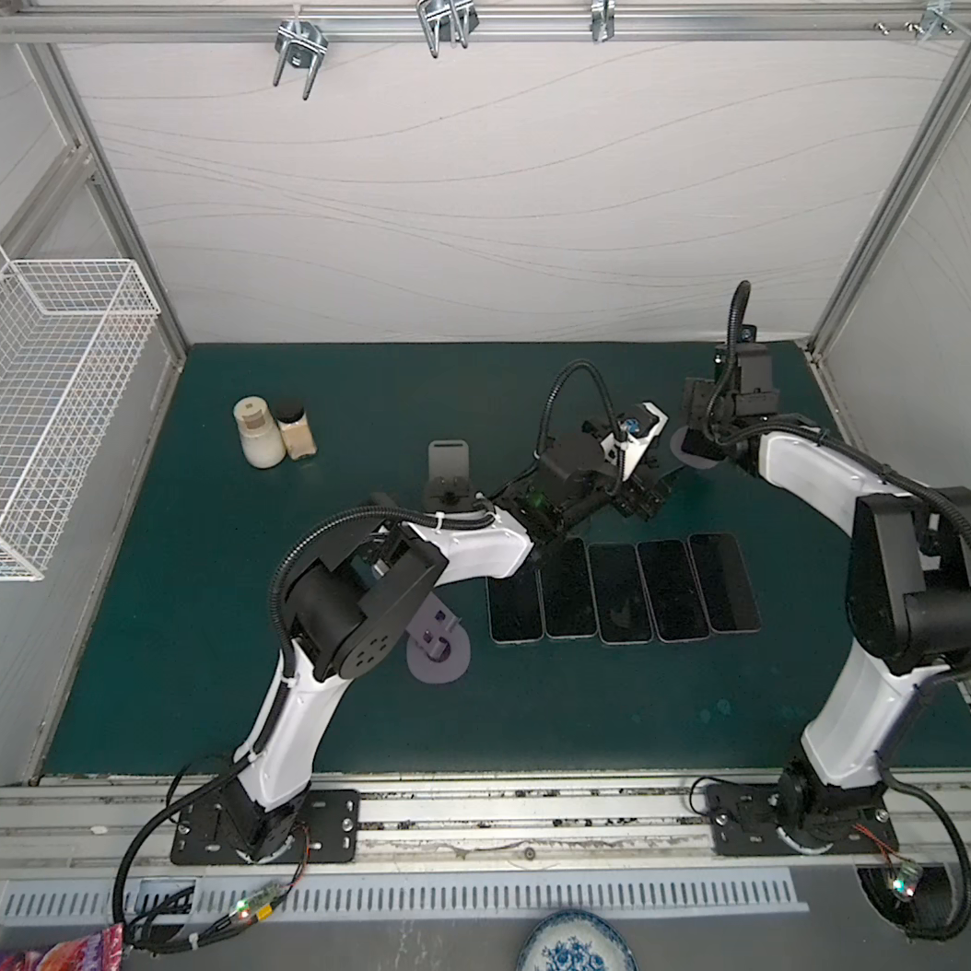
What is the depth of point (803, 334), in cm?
129.1
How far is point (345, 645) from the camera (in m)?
0.52
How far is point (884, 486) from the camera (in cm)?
56.3
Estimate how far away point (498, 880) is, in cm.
72.6
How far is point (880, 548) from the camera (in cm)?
51.6
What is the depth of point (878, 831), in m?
0.75
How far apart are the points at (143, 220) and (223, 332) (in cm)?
25.9
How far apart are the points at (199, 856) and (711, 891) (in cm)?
55.1
